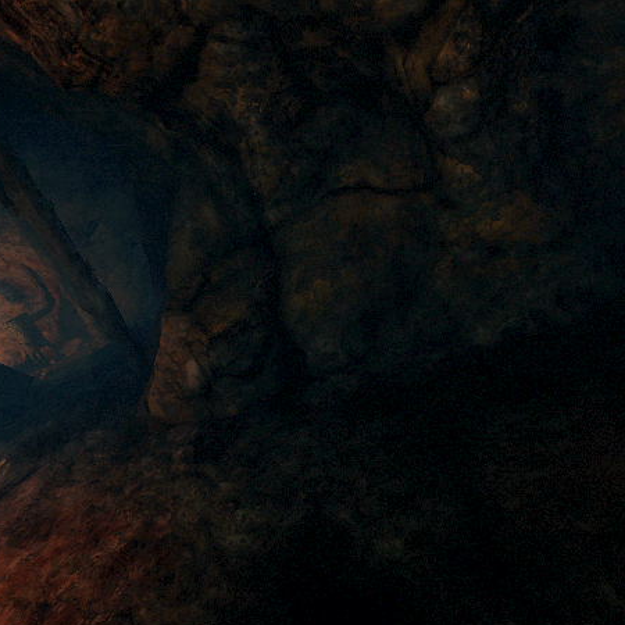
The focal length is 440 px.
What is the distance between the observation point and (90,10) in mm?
3613

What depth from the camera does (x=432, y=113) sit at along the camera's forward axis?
3.85 meters

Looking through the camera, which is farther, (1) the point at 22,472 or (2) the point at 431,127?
(1) the point at 22,472

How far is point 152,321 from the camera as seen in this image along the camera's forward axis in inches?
379

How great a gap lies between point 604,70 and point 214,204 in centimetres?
436

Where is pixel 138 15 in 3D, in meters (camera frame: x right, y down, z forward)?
(-1.41, -2.38, 3.80)

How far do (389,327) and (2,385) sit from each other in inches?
293

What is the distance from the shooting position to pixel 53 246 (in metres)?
6.25

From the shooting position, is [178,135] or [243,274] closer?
[243,274]

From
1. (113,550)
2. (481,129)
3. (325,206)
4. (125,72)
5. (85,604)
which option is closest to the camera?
(85,604)

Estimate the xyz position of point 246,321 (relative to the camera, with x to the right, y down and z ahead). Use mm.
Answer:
(-687, 111, 4649)

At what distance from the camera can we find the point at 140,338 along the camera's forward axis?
28.9 ft

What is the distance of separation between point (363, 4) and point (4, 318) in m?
11.7

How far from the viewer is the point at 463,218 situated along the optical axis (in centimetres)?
401

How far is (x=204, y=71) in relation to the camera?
14.3 feet

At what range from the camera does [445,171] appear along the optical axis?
4.04 m

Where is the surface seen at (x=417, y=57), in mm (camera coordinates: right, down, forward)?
(849, -2040, 3742)

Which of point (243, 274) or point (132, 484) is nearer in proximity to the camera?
point (132, 484)

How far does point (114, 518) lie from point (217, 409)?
138cm

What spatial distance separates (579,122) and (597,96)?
245 millimetres

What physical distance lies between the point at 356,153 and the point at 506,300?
2.23 metres

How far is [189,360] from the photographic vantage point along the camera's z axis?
463 cm

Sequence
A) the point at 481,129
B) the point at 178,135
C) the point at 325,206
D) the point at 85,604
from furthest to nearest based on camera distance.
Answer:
the point at 178,135, the point at 325,206, the point at 481,129, the point at 85,604
